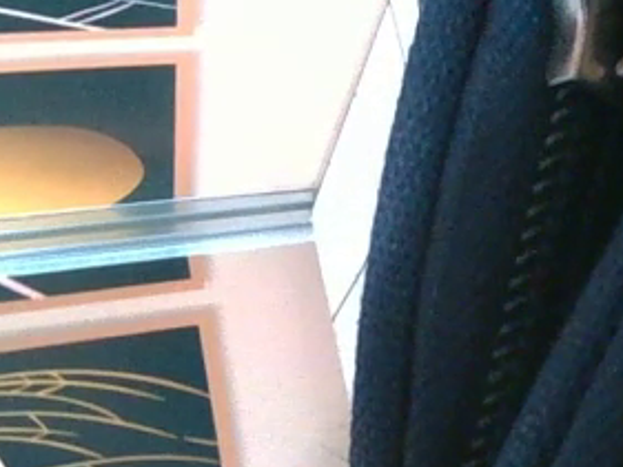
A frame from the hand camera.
I need the depth offset of pixel (320, 198) relative to pixel (369, 87), please. 17.9 cm
Quick one: how much further out is pixel (227, 184) than pixel (134, 27)? 22.1 cm
How distant is pixel (100, 392) from pixel (18, 158)? 21.1 cm
how about pixel (18, 158), is it farther than 50 cm from the camera yes
What's the distance to pixel (191, 100) from the camera position? 65.5 cm
i need the depth for pixel (100, 392) 77.1 cm
